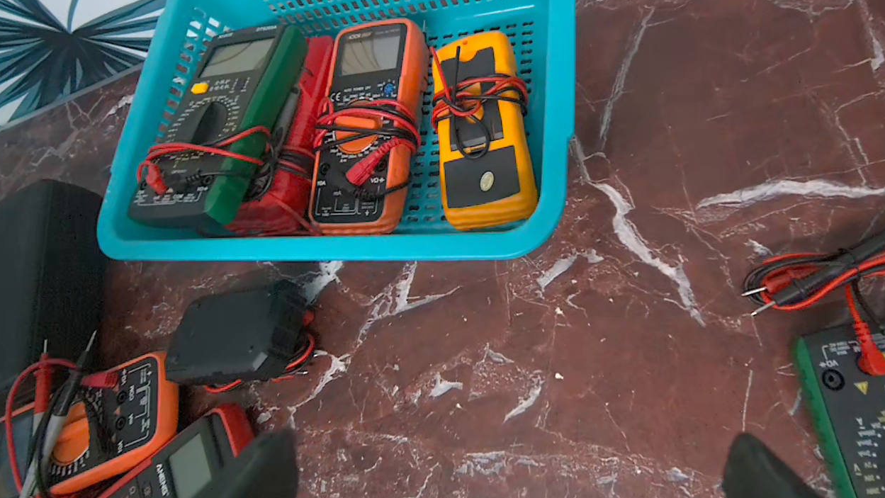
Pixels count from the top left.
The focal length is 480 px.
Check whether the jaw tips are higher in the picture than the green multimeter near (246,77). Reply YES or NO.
NO.
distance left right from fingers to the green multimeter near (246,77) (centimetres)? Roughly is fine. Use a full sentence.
The TCP must translate sideways to align with the green multimeter near (246,77), by 20 centimetres left.
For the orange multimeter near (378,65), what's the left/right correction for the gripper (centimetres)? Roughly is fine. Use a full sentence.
Measured sideways from the fingers, the position of the orange multimeter near (378,65) is 11 centimetres left.
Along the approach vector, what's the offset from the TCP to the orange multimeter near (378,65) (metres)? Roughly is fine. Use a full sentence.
Depth-wise, along the approach, the orange multimeter near (378,65) lies in front of the fingers by 0.34 metres.
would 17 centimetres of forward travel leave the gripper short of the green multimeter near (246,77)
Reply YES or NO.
YES
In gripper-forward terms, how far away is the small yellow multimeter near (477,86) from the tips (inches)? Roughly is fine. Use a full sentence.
In the pointing direction, the distance still to close between the jaws and the small yellow multimeter near (477,86) is 12 inches.
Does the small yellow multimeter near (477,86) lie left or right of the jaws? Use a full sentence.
To reach the small yellow multimeter near (477,86), the hand has to go left.
